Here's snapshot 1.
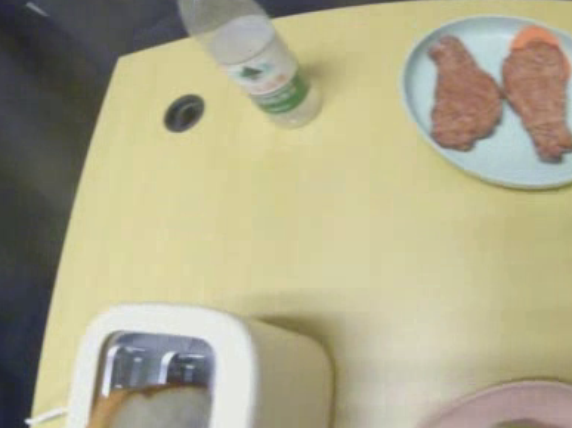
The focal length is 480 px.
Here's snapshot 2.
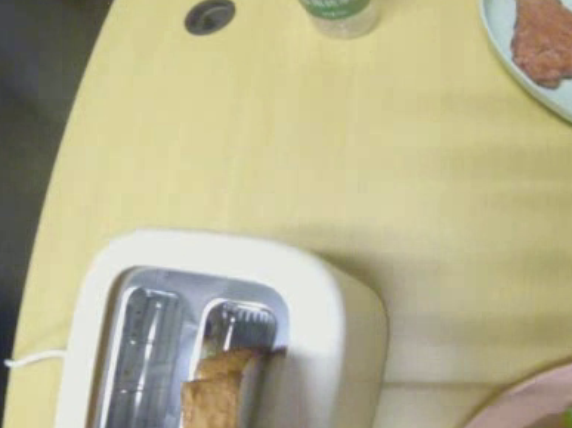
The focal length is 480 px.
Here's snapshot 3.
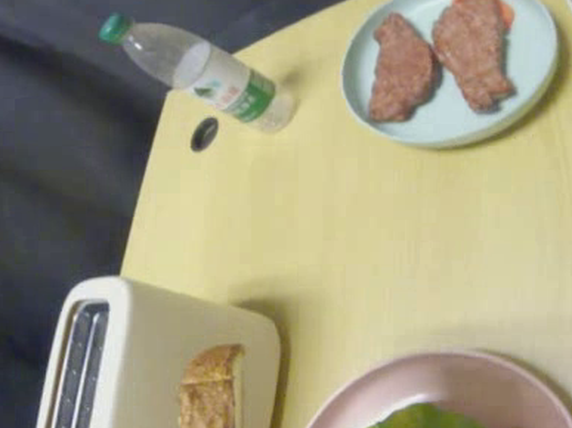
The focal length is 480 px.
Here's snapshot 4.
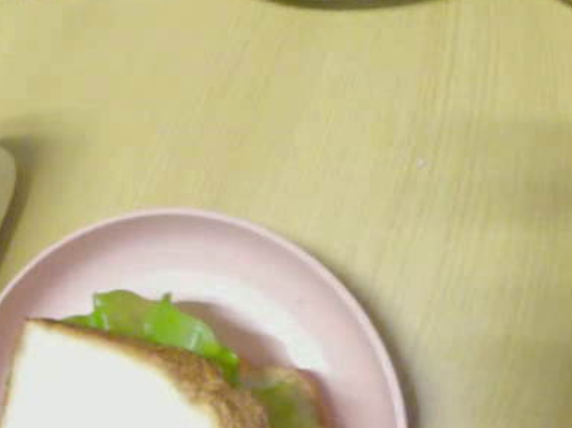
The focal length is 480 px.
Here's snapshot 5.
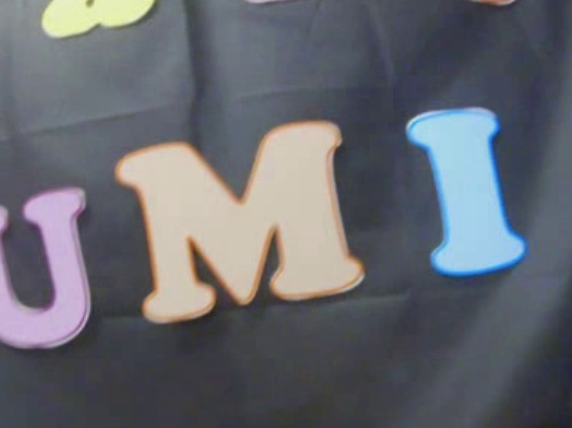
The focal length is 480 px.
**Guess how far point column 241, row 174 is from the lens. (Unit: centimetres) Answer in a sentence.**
The camera sees point column 241, row 174 at a depth of 78.7 centimeters.

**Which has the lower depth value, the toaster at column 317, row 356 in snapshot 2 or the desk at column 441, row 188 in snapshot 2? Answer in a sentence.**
Comparing the toaster at column 317, row 356 in snapshot 2 and the desk at column 441, row 188 in snapshot 2, the smaller distance from the camera belongs to the toaster.

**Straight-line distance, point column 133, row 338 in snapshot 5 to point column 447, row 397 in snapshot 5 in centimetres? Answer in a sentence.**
The segment joining point column 133, row 338 in snapshot 5 and point column 447, row 397 in snapshot 5 has a length of 55.8 centimeters.

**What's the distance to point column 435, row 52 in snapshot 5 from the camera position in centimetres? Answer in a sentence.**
Seen from the camera, point column 435, row 52 in snapshot 5 lies at a depth of 82.3 centimeters.

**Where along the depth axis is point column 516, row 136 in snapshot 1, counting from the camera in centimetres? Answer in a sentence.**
Point column 516, row 136 in snapshot 1 lies at roughly 39.1 centimeters from the camera.

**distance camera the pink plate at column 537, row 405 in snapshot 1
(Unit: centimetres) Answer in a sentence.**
As far as I can tell, the pink plate at column 537, row 405 in snapshot 1 is 28.5 centimeters from the camera.

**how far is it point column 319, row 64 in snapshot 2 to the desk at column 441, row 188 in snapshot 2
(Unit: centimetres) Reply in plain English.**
Straight-line distance, point column 319, row 64 in snapshot 2 to the desk at column 441, row 188 in snapshot 2: 16.1 centimeters.

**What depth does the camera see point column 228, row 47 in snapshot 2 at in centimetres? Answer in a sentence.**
The camera depth at point column 228, row 47 in snapshot 2 is 44.1 centimeters.

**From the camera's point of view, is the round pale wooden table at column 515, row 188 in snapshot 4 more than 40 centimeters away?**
no

